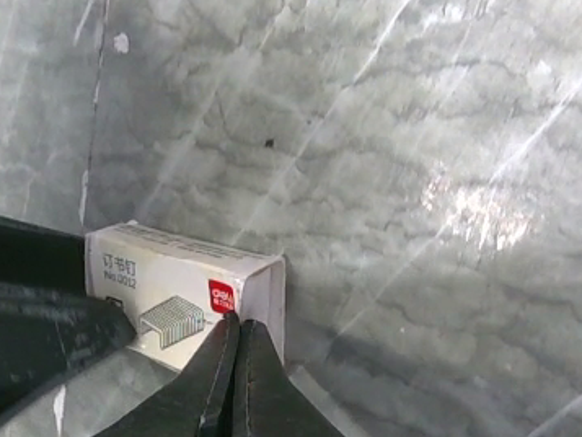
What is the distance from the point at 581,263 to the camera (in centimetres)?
10.9

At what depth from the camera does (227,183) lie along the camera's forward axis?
16.0cm

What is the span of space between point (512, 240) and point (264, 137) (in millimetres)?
61

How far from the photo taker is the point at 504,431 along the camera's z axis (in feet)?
0.401

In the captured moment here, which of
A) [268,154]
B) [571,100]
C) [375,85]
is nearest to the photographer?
[571,100]

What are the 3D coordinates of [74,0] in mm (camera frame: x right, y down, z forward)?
(-63, -63, 188)

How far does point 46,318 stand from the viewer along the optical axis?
0.155 meters

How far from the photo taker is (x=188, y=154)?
0.548 ft

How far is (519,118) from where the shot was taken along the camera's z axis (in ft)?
0.369

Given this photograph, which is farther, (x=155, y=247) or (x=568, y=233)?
(x=155, y=247)

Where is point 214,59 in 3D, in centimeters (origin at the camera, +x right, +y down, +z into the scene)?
(-1.9, -3.8, 15.6)

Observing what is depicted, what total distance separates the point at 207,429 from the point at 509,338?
0.062 meters

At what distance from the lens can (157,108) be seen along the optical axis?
17.2cm

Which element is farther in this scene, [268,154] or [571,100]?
[268,154]

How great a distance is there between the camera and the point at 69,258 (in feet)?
0.596

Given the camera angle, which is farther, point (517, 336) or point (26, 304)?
point (26, 304)

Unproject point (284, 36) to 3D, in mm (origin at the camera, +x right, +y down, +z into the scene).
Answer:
(-2, -39, 142)

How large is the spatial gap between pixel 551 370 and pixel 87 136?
145 mm

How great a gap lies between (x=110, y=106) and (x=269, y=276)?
0.076 metres

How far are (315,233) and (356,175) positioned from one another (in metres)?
0.017

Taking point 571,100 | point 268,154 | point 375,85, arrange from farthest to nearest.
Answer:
point 268,154, point 375,85, point 571,100

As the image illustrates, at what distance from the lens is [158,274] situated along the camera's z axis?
0.156m

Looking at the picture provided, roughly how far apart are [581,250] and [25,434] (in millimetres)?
236
